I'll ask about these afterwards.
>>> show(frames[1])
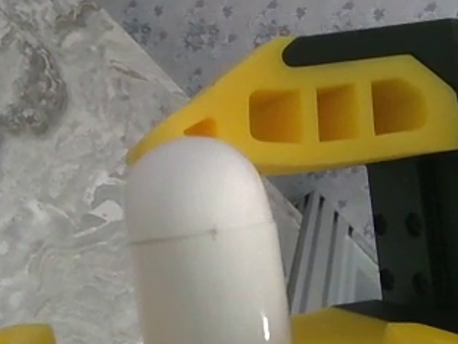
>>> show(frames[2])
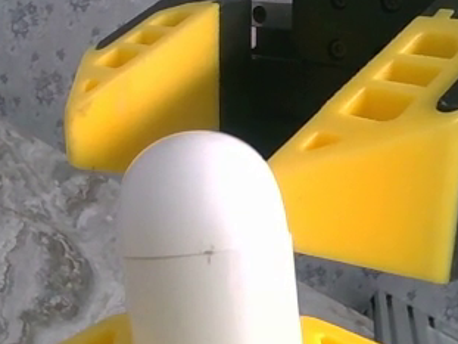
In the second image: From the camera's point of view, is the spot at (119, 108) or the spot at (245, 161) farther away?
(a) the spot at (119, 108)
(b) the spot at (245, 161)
(a)

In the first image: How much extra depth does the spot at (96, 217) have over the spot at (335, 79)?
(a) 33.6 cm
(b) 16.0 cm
(a)

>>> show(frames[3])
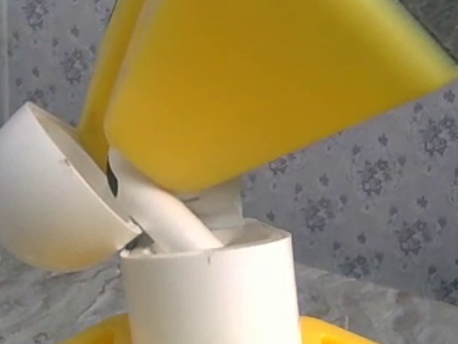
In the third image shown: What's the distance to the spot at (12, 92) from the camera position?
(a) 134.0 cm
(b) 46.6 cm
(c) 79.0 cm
(c)

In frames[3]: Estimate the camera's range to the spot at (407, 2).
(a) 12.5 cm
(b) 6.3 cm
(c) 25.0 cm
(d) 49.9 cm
(b)

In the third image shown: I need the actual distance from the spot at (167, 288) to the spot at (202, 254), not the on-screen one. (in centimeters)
0.6 cm

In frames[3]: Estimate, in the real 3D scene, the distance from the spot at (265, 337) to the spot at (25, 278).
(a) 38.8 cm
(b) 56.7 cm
(b)

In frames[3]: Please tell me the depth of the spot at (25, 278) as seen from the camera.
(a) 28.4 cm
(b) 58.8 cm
(b)

